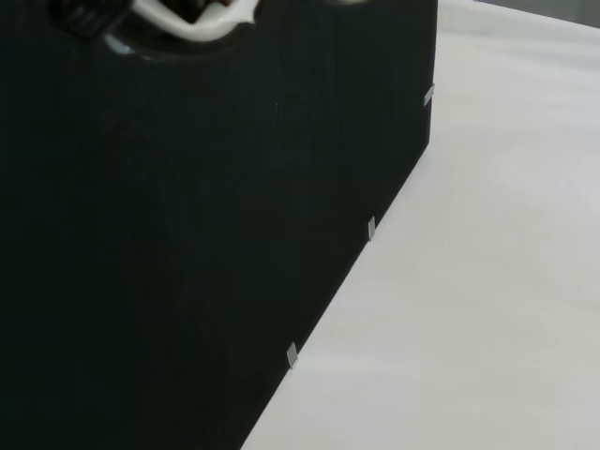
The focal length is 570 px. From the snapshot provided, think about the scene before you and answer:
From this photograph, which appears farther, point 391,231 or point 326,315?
point 391,231

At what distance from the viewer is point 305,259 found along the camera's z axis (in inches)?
29.20

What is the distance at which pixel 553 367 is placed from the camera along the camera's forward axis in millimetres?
767

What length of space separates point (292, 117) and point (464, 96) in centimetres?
69.9

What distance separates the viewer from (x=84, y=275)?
40.7cm

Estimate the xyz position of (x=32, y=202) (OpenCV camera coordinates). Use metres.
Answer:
(-0.164, -0.015, 0.351)

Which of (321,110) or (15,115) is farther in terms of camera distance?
(321,110)

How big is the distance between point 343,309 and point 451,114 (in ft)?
1.692

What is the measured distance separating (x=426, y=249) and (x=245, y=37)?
535 millimetres

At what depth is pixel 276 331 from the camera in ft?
2.380

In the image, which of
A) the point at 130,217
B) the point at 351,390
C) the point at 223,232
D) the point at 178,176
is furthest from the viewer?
the point at 351,390

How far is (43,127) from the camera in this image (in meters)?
0.343

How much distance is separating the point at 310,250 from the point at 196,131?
31.6 centimetres

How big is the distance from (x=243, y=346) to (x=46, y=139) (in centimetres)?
37.2

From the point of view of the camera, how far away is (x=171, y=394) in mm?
551

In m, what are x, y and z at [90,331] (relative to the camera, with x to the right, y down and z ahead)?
(-0.158, 0.079, 0.429)

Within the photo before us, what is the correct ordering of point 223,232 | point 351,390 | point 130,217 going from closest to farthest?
1. point 130,217
2. point 223,232
3. point 351,390

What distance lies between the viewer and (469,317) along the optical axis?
829 millimetres

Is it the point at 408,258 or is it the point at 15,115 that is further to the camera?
the point at 408,258

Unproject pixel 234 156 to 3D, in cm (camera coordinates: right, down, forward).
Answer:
(-6.3, -6.5, 53.0)

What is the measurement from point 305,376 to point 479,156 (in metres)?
0.544

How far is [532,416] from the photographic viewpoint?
0.724 meters

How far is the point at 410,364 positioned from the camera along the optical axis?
2.576 ft
